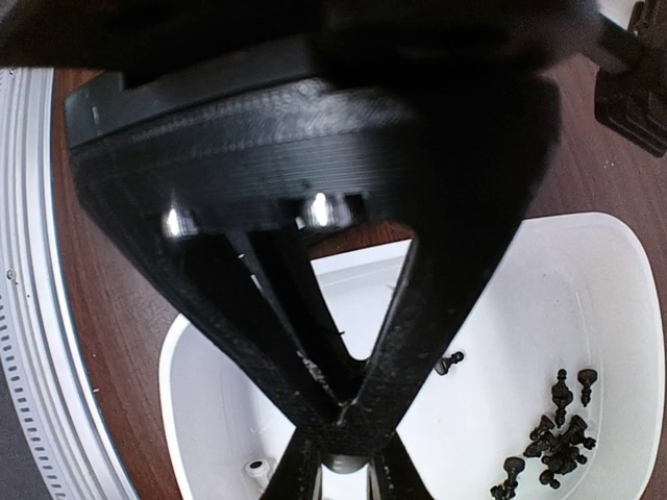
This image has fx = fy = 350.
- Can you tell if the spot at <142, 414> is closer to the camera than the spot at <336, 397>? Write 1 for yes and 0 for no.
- 0
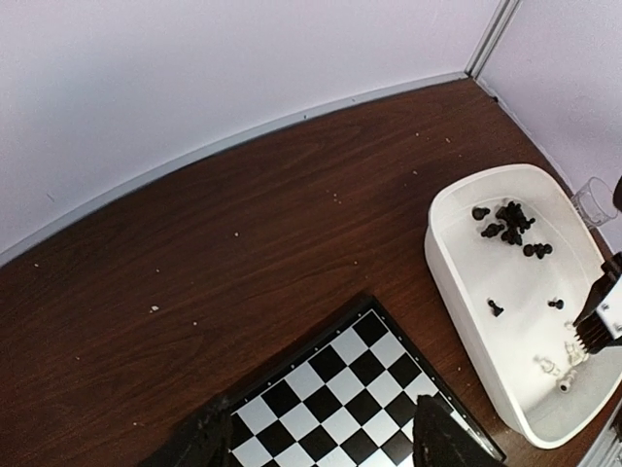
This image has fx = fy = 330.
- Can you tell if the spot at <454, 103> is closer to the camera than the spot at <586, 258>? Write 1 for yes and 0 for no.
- 0
